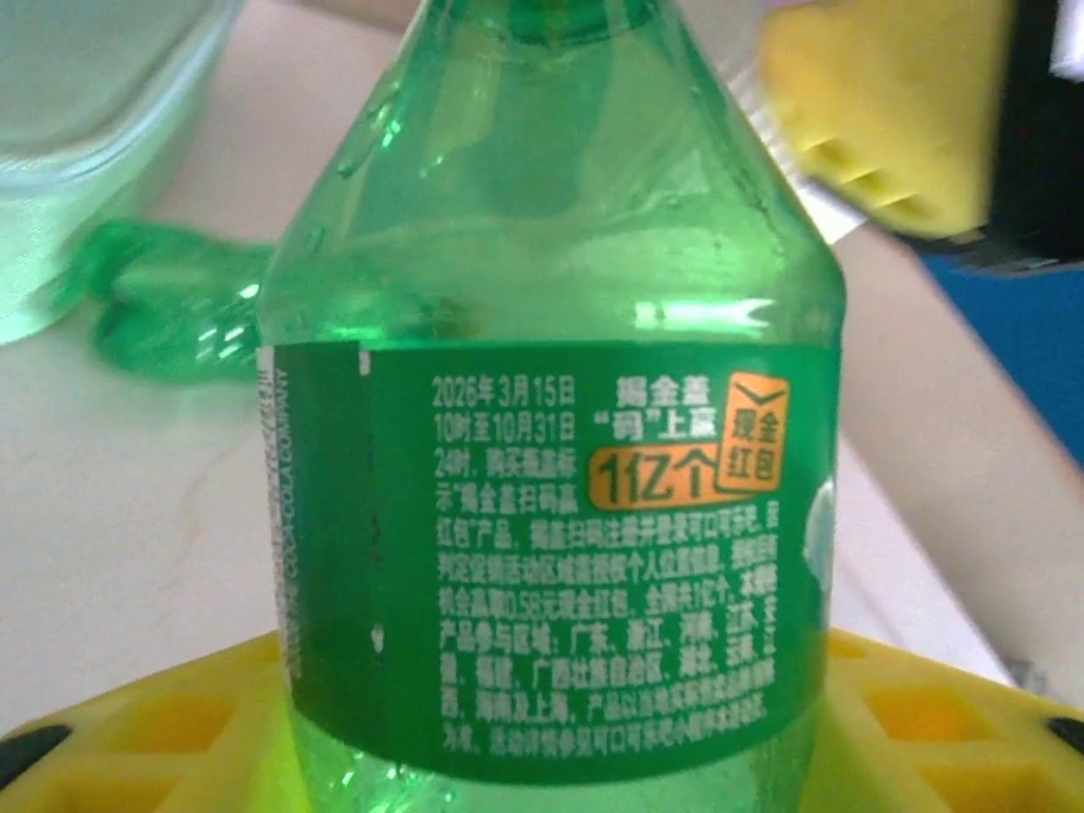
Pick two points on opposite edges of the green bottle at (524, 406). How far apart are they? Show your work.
Physical size ≈ 5.1 cm
Edges: (261, 406), (835, 406)
Apparent size = 835 - 261 = 574 px
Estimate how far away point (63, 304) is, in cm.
24.3
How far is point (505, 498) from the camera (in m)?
0.05
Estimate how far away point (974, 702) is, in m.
0.07
